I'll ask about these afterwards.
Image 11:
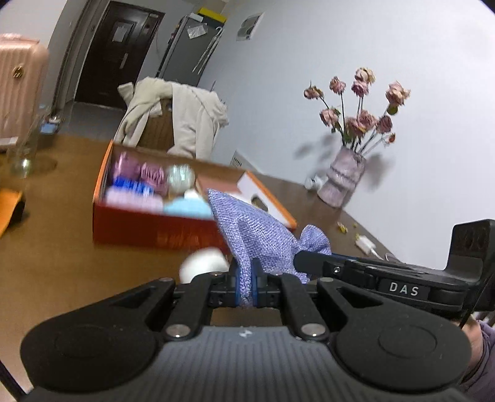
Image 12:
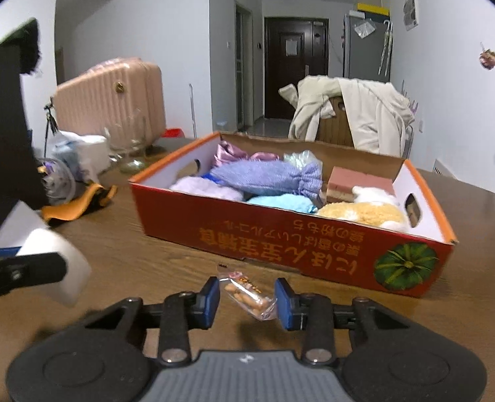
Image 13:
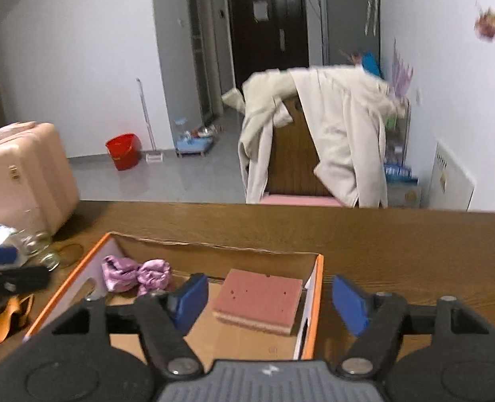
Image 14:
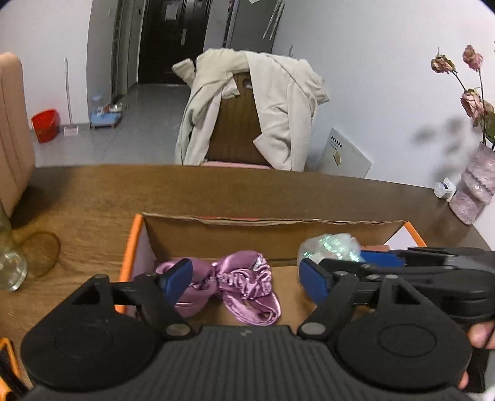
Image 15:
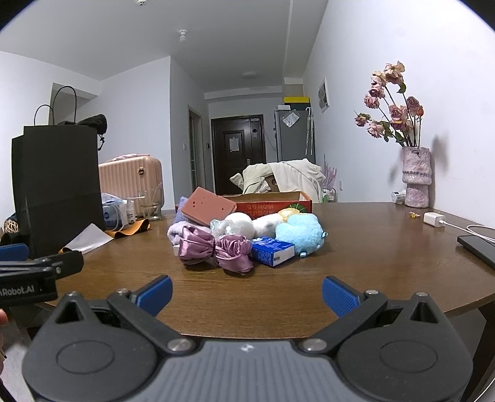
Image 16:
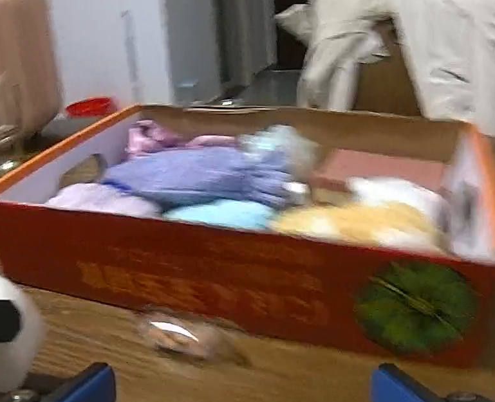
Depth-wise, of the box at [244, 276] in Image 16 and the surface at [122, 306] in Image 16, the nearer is the box at [244, 276] in Image 16.
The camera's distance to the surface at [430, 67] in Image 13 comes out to 1.190 metres.
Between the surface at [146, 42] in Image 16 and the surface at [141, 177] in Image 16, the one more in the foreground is the surface at [141, 177] in Image 16.
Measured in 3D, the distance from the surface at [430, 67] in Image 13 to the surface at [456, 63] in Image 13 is 0.322 metres.
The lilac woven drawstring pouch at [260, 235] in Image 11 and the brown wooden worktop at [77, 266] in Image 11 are 0.223 metres apart.
